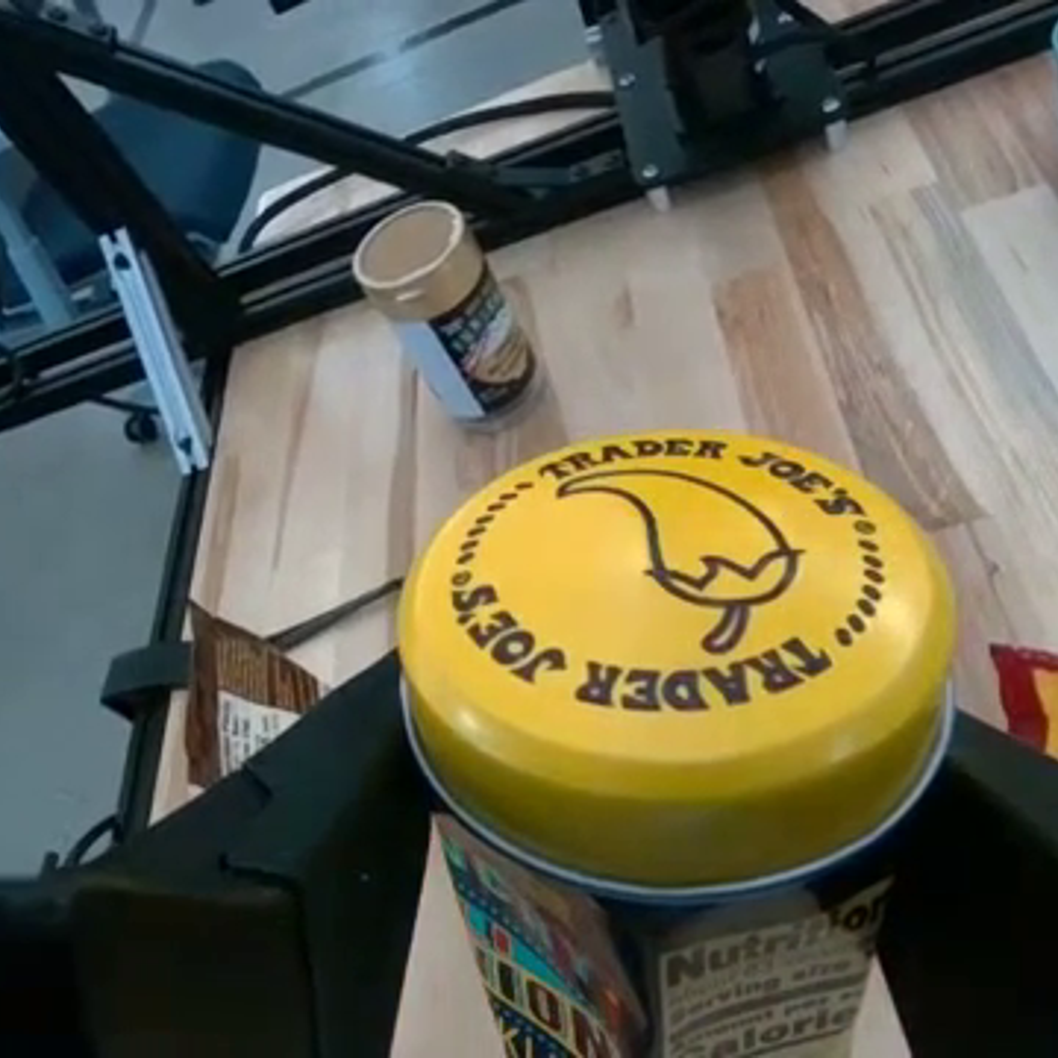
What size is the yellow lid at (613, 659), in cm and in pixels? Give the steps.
True size ≈ 4.3 cm
Endpoints: (404, 659), (947, 659)
Size in pixels = 947 − 404 = 543 px
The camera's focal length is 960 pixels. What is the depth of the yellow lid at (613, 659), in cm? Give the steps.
Distance = focal length × true size ÷ size in pixels = 960 × 4.3 ÷ 543 = 7.6 cm
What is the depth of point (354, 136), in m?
0.550
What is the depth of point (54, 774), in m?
1.632
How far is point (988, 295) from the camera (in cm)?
45.3
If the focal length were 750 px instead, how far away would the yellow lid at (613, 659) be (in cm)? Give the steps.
Distance = focal length × true size ÷ size in pixels = 750 × 4.3 ÷ 543 = 5.9 cm
